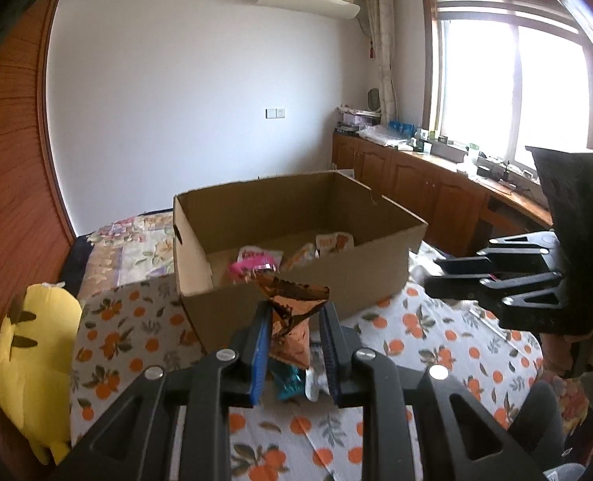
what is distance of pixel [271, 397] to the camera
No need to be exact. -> 0.2 m
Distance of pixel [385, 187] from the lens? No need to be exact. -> 1.8 m
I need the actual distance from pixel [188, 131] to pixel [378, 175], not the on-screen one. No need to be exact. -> 1.5 m
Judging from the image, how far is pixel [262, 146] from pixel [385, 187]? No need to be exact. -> 1.1 m
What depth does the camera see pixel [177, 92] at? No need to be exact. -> 1.4 m
